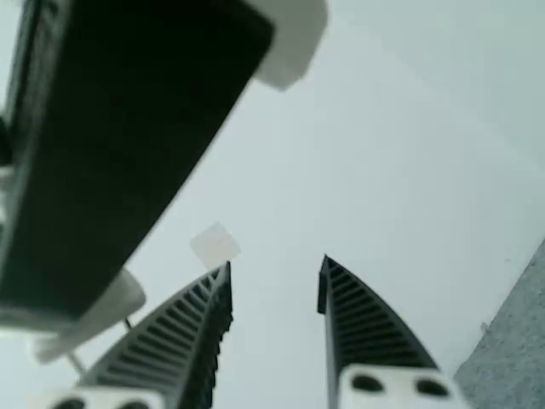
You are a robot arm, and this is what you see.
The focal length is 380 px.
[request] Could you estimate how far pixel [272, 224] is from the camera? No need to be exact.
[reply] approximately 57 cm
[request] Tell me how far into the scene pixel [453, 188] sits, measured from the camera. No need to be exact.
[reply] approximately 63 cm
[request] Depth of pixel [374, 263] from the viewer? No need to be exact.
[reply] approximately 56 cm
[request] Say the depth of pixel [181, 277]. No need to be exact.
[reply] approximately 52 cm
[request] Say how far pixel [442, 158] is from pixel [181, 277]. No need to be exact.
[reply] approximately 46 cm
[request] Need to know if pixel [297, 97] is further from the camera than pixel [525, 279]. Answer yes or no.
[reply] yes
